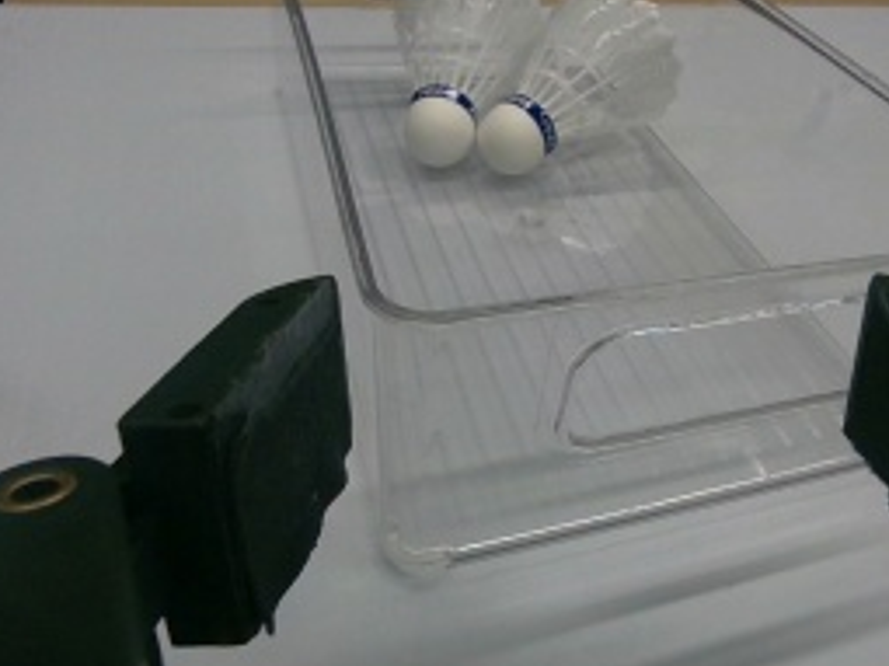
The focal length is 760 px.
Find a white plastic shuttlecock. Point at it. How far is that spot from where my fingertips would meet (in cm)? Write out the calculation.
Where the fingertips would meet: at (615, 369), depth ≈ 11.2 cm
White plastic shuttlecock: at (601, 74), depth ≈ 28.2 cm
Forward = object depth - fingertip depth = 28.2 - 11.2 = 17.0 cm
Right of the fingertips ≈ 1.0 cm
Down from the fingertips ≈ -10.7 cm
Straight-line distance = √(forward² + right² + down²) = √(17.0² + 1.0² + (-10.7)²) = 20.1 cm
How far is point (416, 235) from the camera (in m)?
0.258
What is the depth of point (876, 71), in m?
0.440
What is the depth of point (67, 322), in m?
0.210
